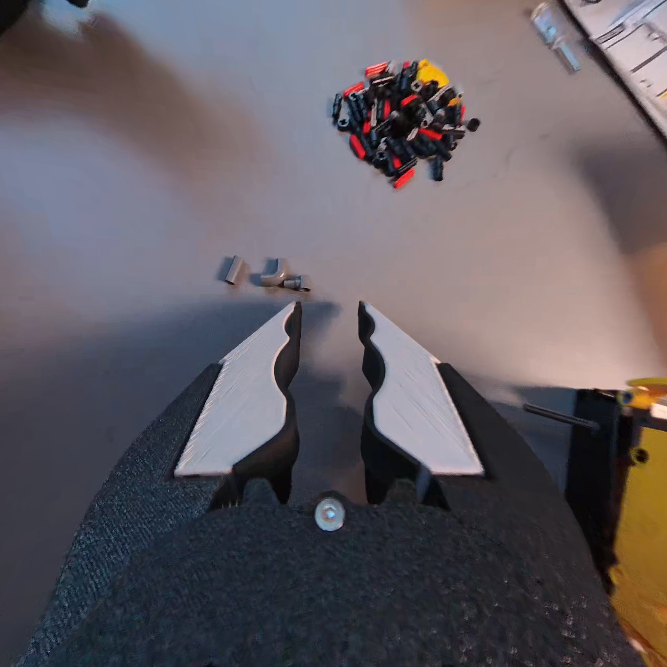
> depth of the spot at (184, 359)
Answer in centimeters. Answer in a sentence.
Seen from the camera, the spot at (184, 359) lies at a depth of 15.8 centimetres.
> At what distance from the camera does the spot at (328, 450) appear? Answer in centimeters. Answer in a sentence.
In camera coordinates, the spot at (328, 450) has a depth of 15.2 centimetres.
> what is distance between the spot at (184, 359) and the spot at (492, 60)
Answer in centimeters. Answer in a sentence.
The actual distance between the spot at (184, 359) and the spot at (492, 60) is close to 30.0 centimetres.
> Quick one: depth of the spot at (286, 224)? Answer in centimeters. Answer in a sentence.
From the lens, the spot at (286, 224) is about 17.6 centimetres away.
